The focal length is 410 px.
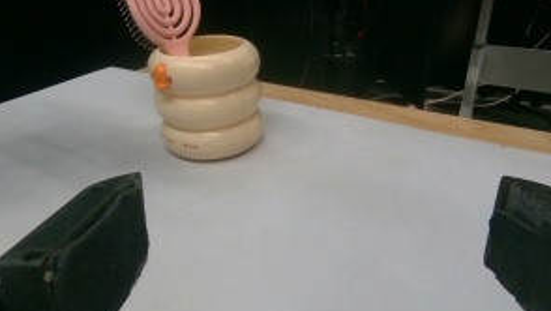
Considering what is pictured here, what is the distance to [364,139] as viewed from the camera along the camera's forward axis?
0.412 metres

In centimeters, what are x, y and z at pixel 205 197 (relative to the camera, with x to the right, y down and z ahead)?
(-5.8, 3.5, 33.6)

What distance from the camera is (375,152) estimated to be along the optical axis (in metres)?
0.388

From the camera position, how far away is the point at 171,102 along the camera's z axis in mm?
361

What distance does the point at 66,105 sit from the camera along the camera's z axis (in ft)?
1.773

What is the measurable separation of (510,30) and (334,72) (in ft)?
2.377

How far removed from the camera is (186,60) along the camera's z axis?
1.128 feet

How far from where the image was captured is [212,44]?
411 millimetres

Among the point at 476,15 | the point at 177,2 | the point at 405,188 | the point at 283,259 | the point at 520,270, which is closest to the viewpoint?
the point at 520,270

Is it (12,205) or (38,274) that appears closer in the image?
(38,274)

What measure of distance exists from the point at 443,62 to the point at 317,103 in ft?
4.928

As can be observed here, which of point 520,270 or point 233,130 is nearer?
point 520,270

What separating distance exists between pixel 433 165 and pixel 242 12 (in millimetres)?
1285

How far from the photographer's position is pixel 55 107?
21.17 inches

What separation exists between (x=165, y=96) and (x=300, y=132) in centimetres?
14.7

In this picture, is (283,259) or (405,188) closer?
(283,259)

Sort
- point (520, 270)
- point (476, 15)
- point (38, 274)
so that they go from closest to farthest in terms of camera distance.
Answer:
point (38, 274), point (520, 270), point (476, 15)

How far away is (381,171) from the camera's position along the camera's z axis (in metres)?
0.358

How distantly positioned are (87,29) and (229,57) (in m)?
0.753

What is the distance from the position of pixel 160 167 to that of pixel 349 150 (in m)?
0.181

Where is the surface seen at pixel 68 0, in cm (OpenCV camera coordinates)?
(-45.9, -34.3, 91.5)

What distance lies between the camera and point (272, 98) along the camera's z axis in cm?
58.0

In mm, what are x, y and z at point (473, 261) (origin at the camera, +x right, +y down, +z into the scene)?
(126, 68, 256)
